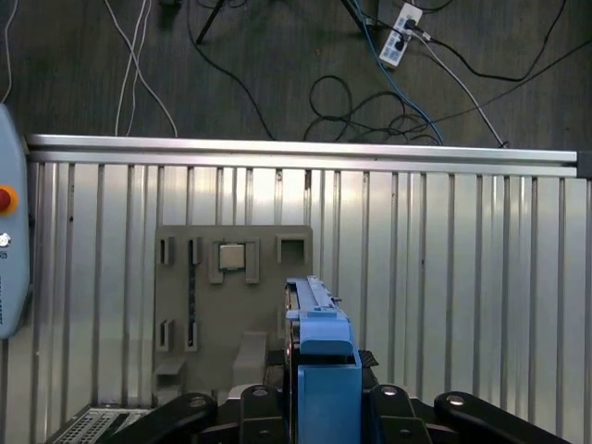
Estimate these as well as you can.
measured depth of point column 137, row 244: 49.2cm
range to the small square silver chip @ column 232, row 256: 47.9cm
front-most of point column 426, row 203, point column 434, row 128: point column 426, row 203
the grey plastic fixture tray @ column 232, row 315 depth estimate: 48.6cm
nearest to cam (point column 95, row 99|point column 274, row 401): point column 274, row 401
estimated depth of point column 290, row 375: 13.0cm
